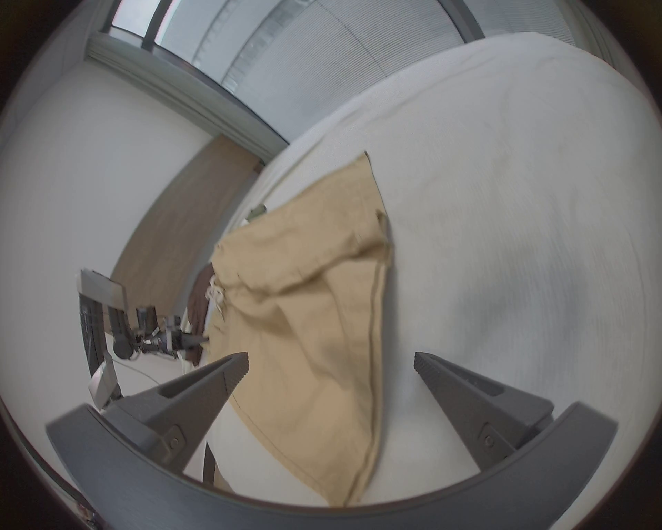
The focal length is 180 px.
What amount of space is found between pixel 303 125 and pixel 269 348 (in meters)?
1.375

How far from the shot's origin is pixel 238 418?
19.3cm

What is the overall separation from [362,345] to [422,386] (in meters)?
0.048

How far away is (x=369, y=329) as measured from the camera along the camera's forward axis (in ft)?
0.380

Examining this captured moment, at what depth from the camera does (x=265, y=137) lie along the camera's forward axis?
106.6cm

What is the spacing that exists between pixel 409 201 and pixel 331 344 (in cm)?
15.7

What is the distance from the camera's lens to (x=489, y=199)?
10.9 cm

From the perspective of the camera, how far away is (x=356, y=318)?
12.2 cm

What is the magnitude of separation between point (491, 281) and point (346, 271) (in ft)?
0.350

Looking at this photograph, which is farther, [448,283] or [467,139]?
[467,139]

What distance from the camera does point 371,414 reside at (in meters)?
0.098

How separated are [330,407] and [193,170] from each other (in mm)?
1385

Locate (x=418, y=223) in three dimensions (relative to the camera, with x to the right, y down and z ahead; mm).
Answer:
(79, -39, 150)

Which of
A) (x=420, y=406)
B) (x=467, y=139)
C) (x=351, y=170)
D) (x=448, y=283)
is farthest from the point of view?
(x=351, y=170)

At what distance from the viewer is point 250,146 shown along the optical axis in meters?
1.129

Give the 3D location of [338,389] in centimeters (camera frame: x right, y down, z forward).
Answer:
(0.6, 10.1, 13.0)

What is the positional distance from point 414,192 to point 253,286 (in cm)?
23.2

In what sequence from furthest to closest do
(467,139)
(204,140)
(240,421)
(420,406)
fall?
(204,140) > (240,421) > (467,139) > (420,406)

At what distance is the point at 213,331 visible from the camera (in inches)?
15.21

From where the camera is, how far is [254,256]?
32.7 cm

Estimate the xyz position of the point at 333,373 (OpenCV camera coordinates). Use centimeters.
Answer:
(0.3, 9.1, 13.9)

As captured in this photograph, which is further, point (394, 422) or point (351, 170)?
point (351, 170)

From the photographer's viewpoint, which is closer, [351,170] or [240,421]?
[240,421]
